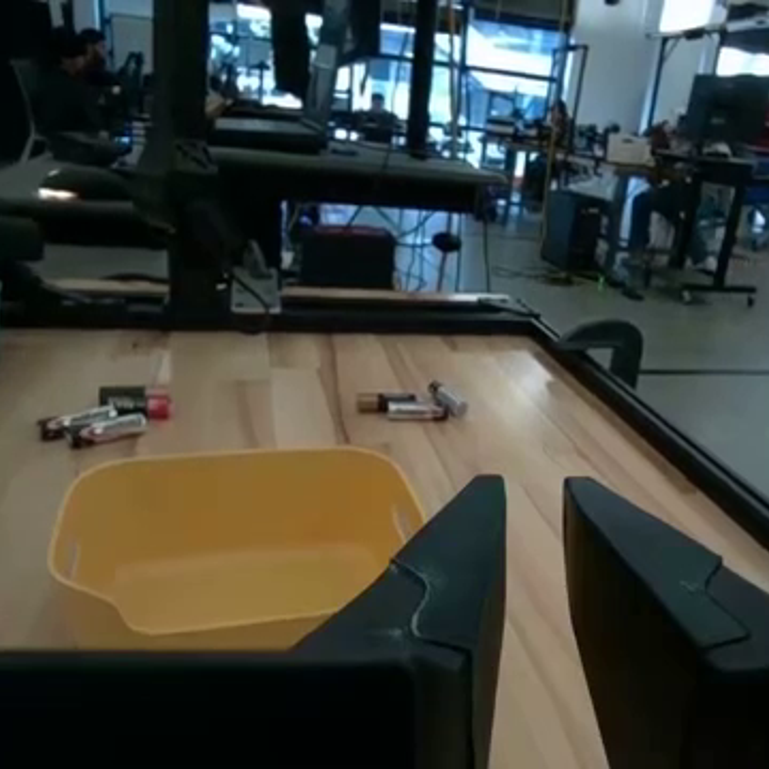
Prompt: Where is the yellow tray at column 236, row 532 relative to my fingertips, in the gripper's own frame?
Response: left by 13.3 cm / down by 14.6 cm / forward by 22.6 cm

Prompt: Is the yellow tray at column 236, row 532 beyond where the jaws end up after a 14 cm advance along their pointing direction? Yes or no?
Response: yes

